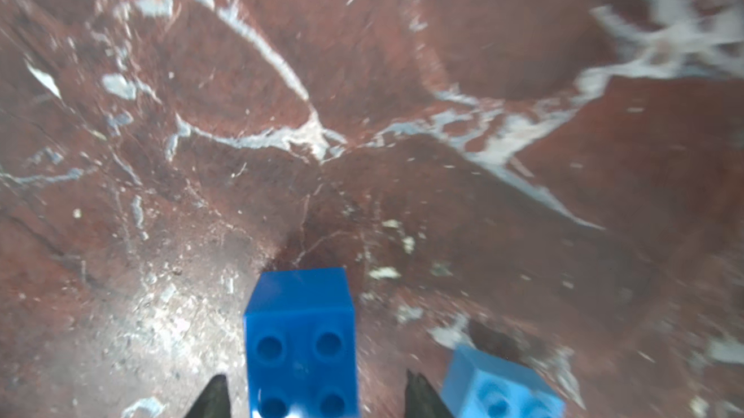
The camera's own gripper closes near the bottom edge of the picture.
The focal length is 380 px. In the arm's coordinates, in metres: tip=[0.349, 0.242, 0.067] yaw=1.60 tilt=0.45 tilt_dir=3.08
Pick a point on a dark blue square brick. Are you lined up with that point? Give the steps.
Dark blue square brick: pixel (299, 348)
Spot straight below the gripper: (317, 370)
Gap right in the picture ≈ -0.005 m
Gap up in the picture ≈ 0.006 m
Picture right, in the arm's axes = (cos(yaw), sin(yaw)) = (cos(1.60), sin(1.60)) = (-0.029, 1.000)
Picture up, in the arm's axes = (-sin(yaw), cos(yaw)) = (-1.000, -0.029)
Move = gap right * picture right + gap up * picture up = -0.005 * (-0.029, 1.000) + 0.006 * (-1.000, -0.029) = (-0.006, -0.005) m
Target = tip + move = (0.349, 0.242) + (-0.006, -0.005) = (0.343, 0.237) m
Length of the move = sqrt((-0.006)^2 + (-0.005)^2) = 0.008 m
Lined up (within 0.02 m)? 0.008 < 0.02, so yes
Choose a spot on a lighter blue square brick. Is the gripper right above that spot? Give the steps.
Lighter blue square brick: pixel (501, 412)
Spot straight below the gripper: (317, 370)
Gap right in the picture ≈ 0.064 m
Gap up in the picture ≈ -0.025 m
Picture right, in the arm's axes = (cos(yaw), sin(yaw)) = (cos(1.60), sin(1.60)) = (-0.029, 1.000)
Picture up, in the arm's axes = (-sin(yaw), cos(yaw)) = (-1.000, -0.029)
Move = gap right * picture right + gap up * picture up = 0.064 * (-0.029, 1.000) + (-0.025) * (-1.000, -0.029) = (0.023, 0.065) m
Target = tip + move = (0.349, 0.242) + (0.023, 0.065) = (0.372, 0.307) m
Length of the move = sqrt(0.023^2 + 0.065^2) = 0.069 m
Lined up (within 0.02 m)? 0.069 >= 0.02, so no
